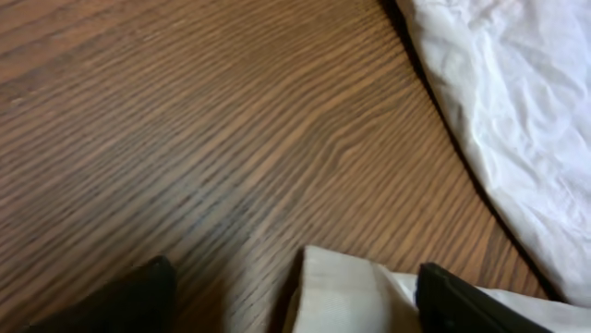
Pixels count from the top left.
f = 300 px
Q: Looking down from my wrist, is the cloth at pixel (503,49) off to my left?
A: No
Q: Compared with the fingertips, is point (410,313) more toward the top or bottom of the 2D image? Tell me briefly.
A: Point (410,313) is closer to the bottom edge than the fingertips.
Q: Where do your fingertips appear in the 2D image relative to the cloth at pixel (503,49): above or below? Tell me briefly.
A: In the 2D image, the fingertips are below the cloth at pixel (503,49).
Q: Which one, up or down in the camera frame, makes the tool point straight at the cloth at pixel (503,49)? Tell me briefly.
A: In the picture, up.
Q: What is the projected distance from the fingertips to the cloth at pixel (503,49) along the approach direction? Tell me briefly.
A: Still 12.9 cm.
